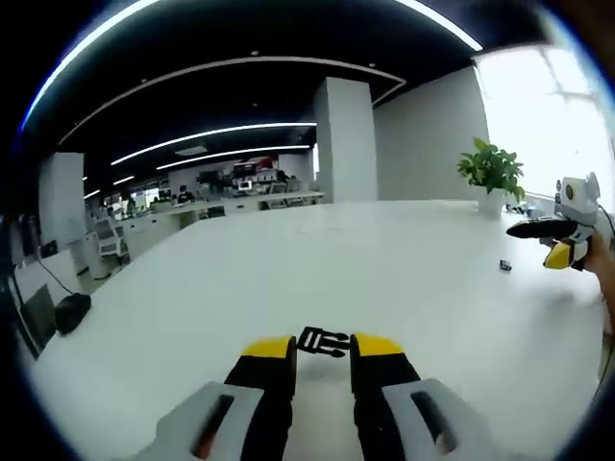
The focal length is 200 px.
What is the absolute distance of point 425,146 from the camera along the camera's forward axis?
253.3cm

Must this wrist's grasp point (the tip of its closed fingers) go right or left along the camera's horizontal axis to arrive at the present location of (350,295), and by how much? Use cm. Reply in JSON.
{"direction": "right", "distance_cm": 3.9}

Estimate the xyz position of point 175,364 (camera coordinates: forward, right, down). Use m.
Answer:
(0.112, -0.114, 0.099)

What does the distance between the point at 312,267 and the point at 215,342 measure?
174mm

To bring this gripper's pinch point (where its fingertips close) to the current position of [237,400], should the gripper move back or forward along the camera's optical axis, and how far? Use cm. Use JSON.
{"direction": "back", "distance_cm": 7.8}

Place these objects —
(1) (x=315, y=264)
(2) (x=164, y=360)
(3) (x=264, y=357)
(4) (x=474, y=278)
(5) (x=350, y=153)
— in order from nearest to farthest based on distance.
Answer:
(3) (x=264, y=357), (2) (x=164, y=360), (4) (x=474, y=278), (1) (x=315, y=264), (5) (x=350, y=153)

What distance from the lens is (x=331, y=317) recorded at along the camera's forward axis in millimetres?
179

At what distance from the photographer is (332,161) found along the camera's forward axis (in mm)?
3218

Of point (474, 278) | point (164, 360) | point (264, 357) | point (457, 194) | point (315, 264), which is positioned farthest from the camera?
point (457, 194)

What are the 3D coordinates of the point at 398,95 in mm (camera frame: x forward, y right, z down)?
(2729, 1459, -2615)

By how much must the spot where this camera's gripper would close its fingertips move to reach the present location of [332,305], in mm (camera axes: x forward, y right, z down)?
(72, 19, 14)

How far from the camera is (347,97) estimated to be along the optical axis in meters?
2.908

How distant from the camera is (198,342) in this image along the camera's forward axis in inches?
5.58

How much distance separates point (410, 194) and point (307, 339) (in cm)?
346.5

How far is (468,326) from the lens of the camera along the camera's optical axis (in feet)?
0.439

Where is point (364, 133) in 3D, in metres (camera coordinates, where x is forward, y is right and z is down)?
(3.201, 0.856, -1.924)

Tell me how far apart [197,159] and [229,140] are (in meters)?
1.045

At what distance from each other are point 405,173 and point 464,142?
4.219ft

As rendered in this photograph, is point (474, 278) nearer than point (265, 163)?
Yes

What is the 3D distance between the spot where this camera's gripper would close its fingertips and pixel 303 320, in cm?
5.8

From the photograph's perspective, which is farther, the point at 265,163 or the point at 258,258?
the point at 265,163

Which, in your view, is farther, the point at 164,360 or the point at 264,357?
the point at 164,360

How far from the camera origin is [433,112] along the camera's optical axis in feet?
7.122

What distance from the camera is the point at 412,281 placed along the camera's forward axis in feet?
0.741

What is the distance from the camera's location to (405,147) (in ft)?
9.642

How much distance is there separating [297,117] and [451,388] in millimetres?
5240

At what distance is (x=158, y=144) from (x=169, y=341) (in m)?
5.777
